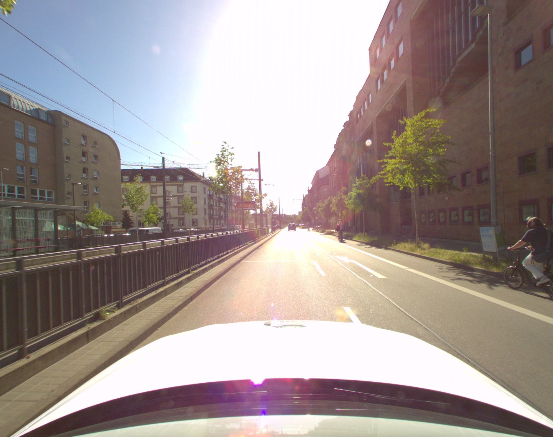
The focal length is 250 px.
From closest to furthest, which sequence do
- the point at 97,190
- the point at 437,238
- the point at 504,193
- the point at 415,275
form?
the point at 415,275, the point at 504,193, the point at 437,238, the point at 97,190

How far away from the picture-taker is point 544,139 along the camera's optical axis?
9.54 metres

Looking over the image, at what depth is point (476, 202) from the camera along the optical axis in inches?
520

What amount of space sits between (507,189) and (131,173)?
8551cm

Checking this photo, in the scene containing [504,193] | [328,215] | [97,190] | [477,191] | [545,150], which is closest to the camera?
[545,150]

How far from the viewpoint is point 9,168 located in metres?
32.3

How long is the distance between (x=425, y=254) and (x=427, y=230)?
814 centimetres

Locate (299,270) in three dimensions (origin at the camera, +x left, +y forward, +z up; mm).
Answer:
(-767, 8359, -1716)

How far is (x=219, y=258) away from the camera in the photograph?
961cm

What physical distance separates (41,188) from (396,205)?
4632cm

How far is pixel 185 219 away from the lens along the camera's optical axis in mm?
74199

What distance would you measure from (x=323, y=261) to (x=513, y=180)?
9.06 meters

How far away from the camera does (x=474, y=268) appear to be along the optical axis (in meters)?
8.08

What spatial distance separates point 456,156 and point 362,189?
938 centimetres

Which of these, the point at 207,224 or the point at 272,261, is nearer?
the point at 272,261

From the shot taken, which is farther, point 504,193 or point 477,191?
point 477,191

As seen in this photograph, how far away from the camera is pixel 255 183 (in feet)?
85.2

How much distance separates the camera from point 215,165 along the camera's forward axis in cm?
1363

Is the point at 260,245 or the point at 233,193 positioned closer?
the point at 233,193

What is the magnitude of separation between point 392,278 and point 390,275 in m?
0.41

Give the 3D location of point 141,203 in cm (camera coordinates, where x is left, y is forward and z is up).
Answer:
(1240, 2377, 136)

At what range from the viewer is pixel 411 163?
41.9 ft

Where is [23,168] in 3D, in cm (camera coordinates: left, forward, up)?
(3317, 3427, 648)
